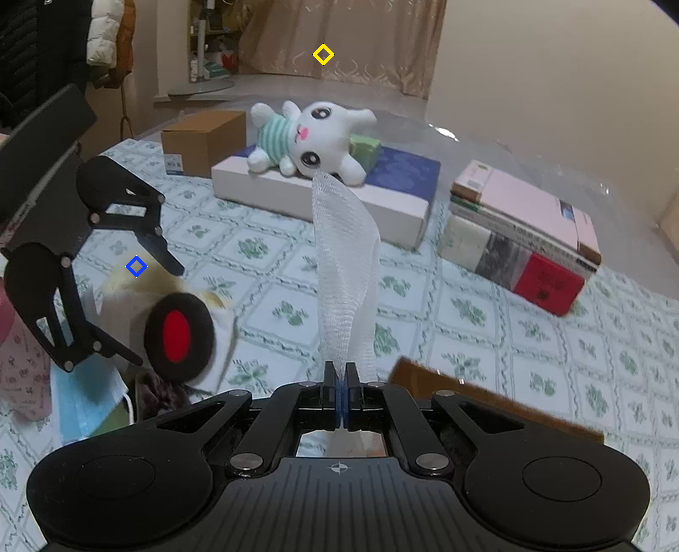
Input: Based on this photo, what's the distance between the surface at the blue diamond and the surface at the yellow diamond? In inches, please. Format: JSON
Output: {"estimate_in": 75.7}
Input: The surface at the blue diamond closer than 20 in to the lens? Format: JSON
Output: {"estimate": true}
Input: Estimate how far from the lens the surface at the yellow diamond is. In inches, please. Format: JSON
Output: {"estimate_in": 60.7}
